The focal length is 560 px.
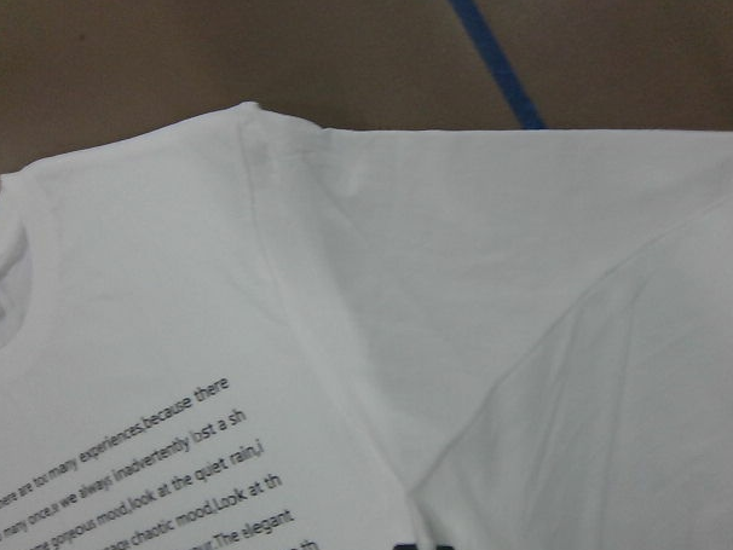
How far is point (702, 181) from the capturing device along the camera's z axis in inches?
9.85

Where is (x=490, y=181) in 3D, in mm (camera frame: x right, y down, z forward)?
(63, -48, 285)

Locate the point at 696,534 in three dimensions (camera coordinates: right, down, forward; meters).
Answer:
(0.155, 0.123, 0.260)

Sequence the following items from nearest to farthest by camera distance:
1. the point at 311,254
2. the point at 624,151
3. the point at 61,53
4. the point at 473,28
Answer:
the point at 624,151
the point at 473,28
the point at 311,254
the point at 61,53

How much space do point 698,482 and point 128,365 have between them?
338 millimetres

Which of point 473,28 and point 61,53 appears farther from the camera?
point 61,53

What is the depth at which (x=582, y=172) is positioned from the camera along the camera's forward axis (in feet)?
0.879

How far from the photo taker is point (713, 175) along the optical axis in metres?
0.248

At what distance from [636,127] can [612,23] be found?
5.0 cm

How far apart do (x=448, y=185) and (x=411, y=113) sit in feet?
0.143

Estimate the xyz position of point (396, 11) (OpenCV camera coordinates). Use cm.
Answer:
(1.6, -13.9, 29.5)

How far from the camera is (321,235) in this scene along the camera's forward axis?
318 mm

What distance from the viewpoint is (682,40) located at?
248 mm

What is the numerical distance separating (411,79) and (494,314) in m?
0.131

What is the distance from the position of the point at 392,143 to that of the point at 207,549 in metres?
0.284

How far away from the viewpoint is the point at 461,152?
0.948ft

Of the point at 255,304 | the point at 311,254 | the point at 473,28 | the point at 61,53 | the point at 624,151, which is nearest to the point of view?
the point at 624,151

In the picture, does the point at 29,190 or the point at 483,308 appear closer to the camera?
the point at 483,308

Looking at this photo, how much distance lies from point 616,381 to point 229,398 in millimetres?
224

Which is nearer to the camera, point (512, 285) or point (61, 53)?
point (512, 285)

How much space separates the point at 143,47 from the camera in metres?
0.356

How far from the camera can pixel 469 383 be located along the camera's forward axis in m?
0.289

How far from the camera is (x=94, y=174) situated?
14.92 inches
